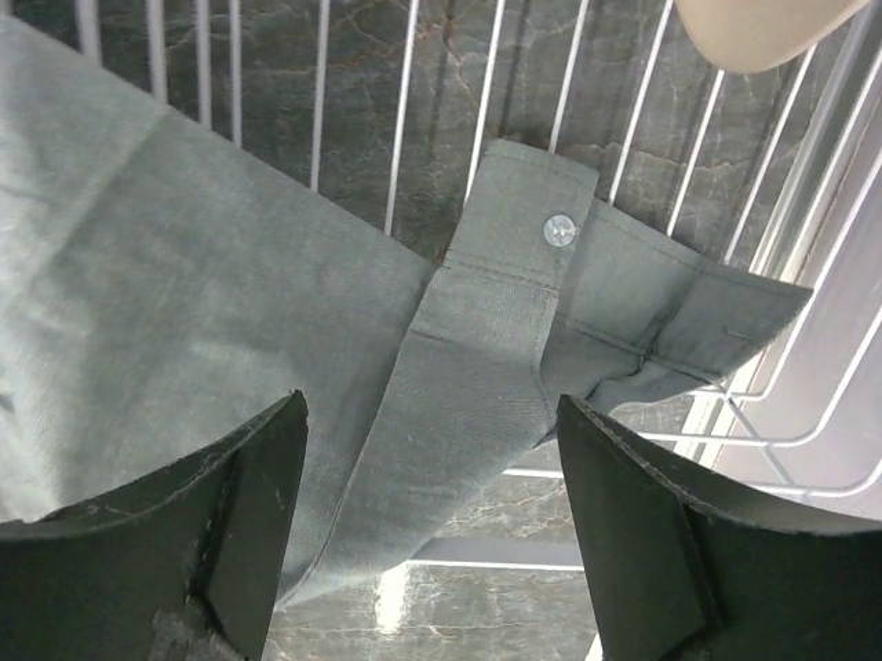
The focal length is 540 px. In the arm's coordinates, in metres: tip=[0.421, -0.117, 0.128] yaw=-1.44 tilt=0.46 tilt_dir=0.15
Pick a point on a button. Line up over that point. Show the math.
Button: pixel (558, 227)
Where the gripper would land: (434, 319)
Offset right in the image: about 0.050 m
Offset up in the image: about 0.032 m
Image right, in the arm's axes = (cos(yaw), sin(yaw)) = (cos(-1.44), sin(-1.44)) = (0.130, -0.991)
Image up, in the arm's axes = (-sin(yaw), cos(yaw)) = (0.991, 0.130)
Move = offset right * image right + offset up * image up = 0.050 * (0.130, -0.991) + 0.032 * (0.991, 0.130) = (0.038, -0.045) m
Target = tip + move = (0.421, -0.117) + (0.038, -0.045) = (0.459, -0.162) m
Distance to move = sqrt(0.038^2 + (-0.045)^2) = 0.059 m
Already lined up (within 0.02 m)? 0.059 >= 0.02, so no
